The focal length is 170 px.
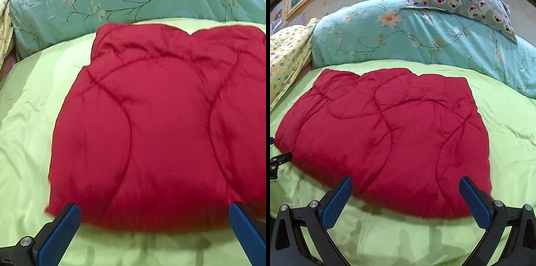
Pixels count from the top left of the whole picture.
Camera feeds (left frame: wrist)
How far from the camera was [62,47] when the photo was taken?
47.8cm

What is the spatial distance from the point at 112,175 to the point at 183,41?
0.596 feet

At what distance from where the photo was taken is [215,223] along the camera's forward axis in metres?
0.11

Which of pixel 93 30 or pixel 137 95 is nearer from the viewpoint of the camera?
pixel 137 95

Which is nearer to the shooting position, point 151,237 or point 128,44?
point 151,237

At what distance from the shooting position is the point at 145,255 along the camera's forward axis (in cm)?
13.2

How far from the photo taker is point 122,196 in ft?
0.37

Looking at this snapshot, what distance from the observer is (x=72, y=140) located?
14.0 centimetres

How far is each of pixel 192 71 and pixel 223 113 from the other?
0.06 meters

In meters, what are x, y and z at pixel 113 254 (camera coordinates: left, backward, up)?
(0.023, -0.136, -0.114)

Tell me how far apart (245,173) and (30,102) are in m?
0.40

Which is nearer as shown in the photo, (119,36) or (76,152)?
(76,152)

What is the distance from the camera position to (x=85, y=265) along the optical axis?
13.0 cm

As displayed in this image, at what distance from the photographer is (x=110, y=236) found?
148mm

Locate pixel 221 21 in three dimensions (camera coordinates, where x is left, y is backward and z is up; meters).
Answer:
(-0.260, -0.410, 0.366)

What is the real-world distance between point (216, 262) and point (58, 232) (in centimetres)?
13.9

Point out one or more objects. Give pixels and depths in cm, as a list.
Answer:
- lime green bed sheet [7, 165]: 23.4 cm
- red quilted garment [191, 126]: 12.3 cm

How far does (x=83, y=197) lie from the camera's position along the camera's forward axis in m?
0.12
